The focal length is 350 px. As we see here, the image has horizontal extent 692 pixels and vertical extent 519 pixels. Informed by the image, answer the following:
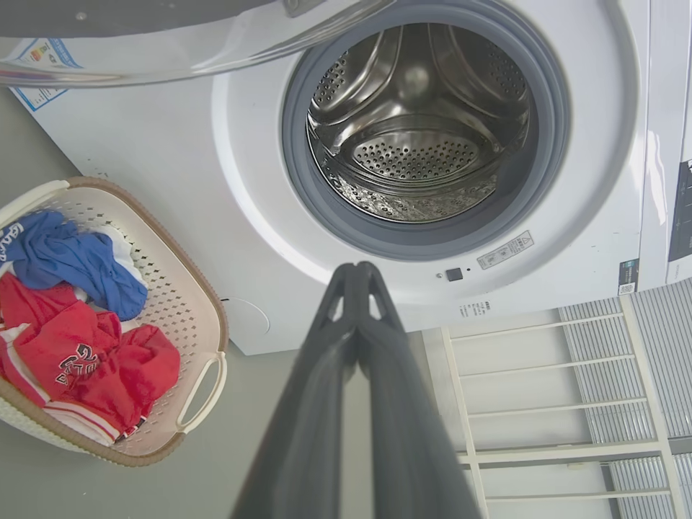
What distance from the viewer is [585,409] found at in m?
1.721

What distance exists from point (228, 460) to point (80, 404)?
34.7 cm

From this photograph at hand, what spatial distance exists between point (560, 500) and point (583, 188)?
1.940 metres

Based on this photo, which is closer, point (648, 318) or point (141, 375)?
point (141, 375)

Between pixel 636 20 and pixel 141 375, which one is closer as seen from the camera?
pixel 636 20

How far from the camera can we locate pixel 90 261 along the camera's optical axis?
0.433 metres

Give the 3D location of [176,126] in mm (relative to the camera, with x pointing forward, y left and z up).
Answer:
(442, 209, 164)

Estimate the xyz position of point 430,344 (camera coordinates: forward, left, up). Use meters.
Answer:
(2.141, -0.516, -0.518)

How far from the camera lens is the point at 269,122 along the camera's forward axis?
0.441m

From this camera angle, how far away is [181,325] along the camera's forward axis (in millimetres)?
556

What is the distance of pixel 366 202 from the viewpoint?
54.2cm

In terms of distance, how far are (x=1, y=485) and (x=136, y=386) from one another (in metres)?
0.162

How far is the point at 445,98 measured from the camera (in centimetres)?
72.9

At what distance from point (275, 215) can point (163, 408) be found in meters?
0.295

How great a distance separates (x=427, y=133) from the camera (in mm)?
789

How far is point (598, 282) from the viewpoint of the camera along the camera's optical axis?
490mm

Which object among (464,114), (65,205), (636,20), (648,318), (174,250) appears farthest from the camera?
(648,318)

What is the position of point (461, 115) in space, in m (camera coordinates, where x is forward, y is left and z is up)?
(0.742, -0.251, 0.314)

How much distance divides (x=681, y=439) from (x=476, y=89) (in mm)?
1983

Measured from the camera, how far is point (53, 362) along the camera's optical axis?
1.195 ft

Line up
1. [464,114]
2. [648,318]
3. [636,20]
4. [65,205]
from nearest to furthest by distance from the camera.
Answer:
[636,20] → [65,205] → [464,114] → [648,318]

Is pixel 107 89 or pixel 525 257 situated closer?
pixel 107 89

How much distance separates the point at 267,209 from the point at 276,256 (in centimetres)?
7.6
